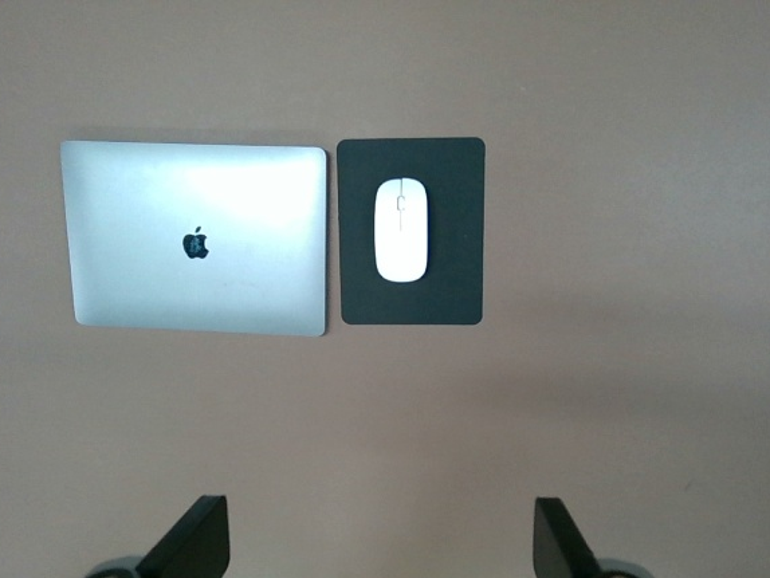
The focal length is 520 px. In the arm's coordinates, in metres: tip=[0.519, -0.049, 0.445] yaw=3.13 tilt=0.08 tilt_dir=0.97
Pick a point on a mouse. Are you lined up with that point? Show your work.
Mouse: pixel (401, 242)
Where the gripper would land: (421, 321)
Gap right in the picture: about -0.020 m
Gap up in the picture: about 0.093 m
Picture right, in the arm's axes = (cos(yaw), sin(yaw)) = (cos(3.13), sin(3.13)) = (-1.000, 0.012)
Picture up, in the arm's axes = (-sin(yaw), cos(yaw)) = (-0.012, -1.000)
Move = gap right * picture right + gap up * picture up = -0.020 * (-1.000, 0.012) + 0.093 * (-0.012, -1.000) = (0.019, -0.093) m
Target = tip + move = (0.519, -0.049) + (0.019, -0.093) = (0.538, -0.142) m
Length of the move = sqrt(0.019^2 + (-0.093)^2) = 0.095 m
Lined up (within 0.02 m)? 0.095 >= 0.02, so no
